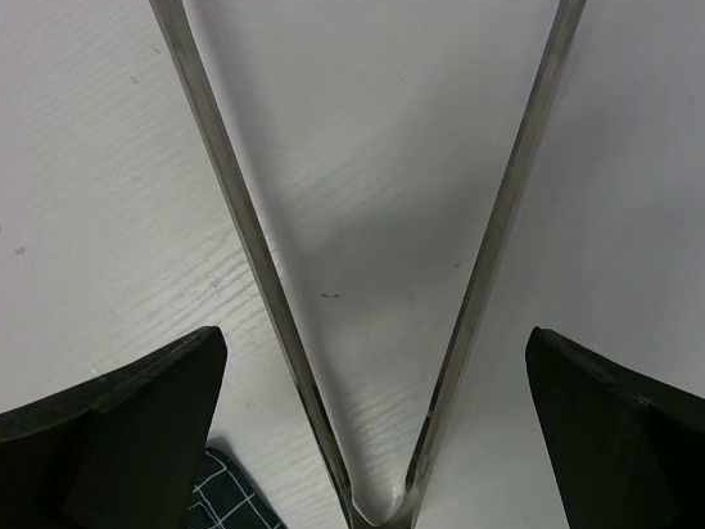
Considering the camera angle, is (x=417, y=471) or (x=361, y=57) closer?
(x=361, y=57)

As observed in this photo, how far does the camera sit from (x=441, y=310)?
182mm

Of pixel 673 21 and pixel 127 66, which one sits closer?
pixel 673 21

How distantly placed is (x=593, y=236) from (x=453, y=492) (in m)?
0.109

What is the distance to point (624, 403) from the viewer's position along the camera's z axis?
0.086 metres

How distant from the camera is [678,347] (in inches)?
6.86

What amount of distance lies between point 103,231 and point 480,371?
15.0 cm

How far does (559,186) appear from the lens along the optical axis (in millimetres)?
171

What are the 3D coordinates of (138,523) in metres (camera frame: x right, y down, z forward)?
(-0.042, 0.050, 0.099)

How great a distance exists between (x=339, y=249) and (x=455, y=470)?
95 mm

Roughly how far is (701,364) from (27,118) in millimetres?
260

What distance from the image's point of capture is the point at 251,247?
186 millimetres

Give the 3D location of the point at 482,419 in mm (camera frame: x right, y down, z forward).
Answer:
(48, 58, 187)

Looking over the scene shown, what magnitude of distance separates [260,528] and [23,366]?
0.114 metres

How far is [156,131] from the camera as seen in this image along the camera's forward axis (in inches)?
7.24

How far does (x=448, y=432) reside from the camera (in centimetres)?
18.9

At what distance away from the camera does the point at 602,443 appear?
95 mm

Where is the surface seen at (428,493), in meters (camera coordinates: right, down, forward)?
(0.029, 0.089, 0.193)

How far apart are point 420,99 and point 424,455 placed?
13.0cm

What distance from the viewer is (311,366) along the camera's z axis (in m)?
0.191

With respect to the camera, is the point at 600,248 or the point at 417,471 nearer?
the point at 600,248
